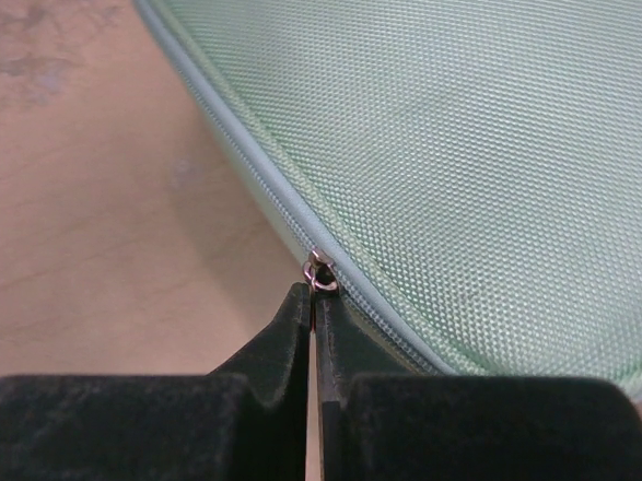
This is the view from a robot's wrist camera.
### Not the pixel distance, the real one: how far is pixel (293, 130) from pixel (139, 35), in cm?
19.9

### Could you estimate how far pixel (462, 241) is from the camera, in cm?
12.0

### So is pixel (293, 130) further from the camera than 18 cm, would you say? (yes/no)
no

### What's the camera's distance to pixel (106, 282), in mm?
232

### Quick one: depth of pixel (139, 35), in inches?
10.9

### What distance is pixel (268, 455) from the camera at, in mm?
50

